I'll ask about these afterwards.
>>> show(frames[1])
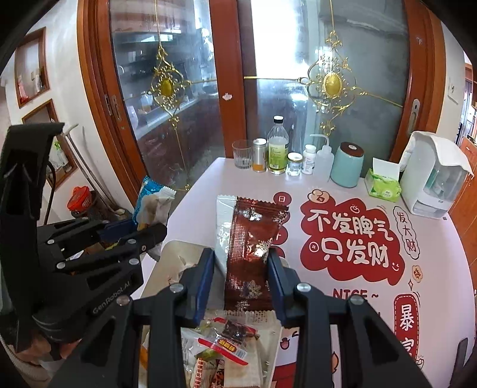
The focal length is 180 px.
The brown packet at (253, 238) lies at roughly 0.12 m from the camera.
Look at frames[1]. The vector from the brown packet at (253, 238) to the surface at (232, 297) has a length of 0.04 m.
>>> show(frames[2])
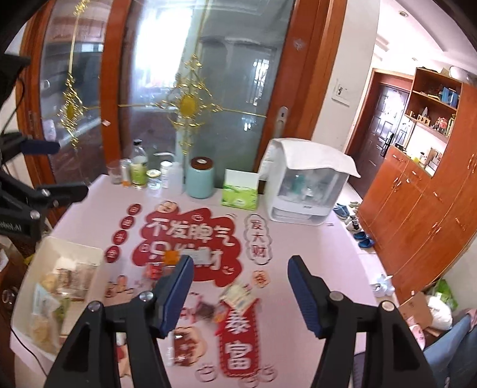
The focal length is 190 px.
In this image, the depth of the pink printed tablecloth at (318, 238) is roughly 0.65 m.
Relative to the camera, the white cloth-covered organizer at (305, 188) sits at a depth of 0.61 m.
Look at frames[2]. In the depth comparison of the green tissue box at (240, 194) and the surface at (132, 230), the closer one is the surface at (132, 230).
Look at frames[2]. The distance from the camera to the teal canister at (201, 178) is 0.67 m.
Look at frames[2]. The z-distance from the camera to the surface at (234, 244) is 0.56 m.
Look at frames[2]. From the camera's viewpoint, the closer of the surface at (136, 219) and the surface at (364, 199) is the surface at (136, 219).
